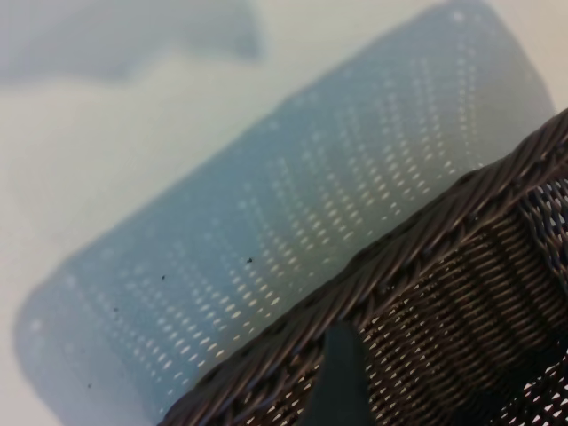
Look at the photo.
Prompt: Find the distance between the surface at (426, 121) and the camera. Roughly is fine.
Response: 0.27 meters

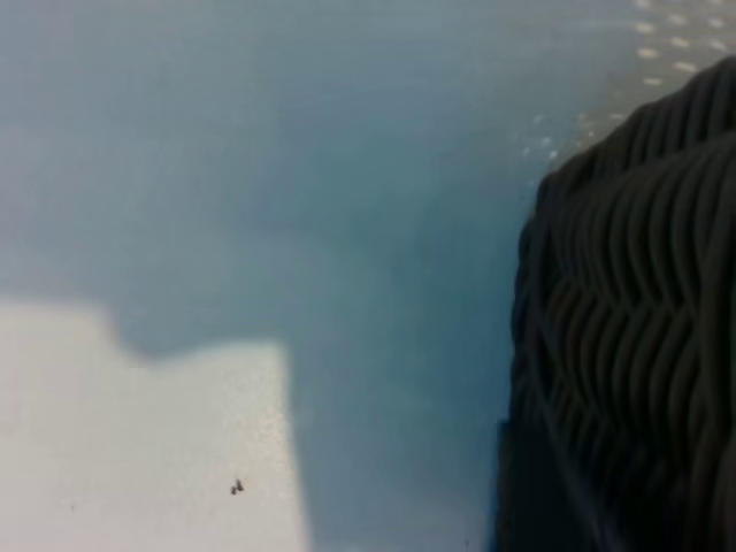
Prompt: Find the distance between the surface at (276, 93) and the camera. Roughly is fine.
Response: 0.11 meters

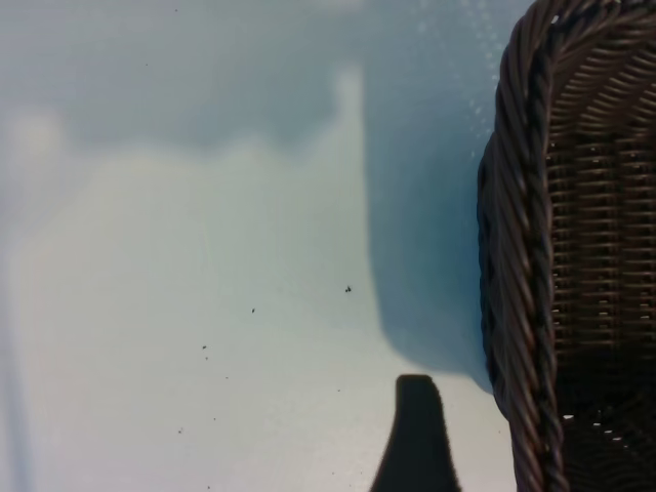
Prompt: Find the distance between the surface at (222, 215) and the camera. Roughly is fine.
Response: 0.23 meters

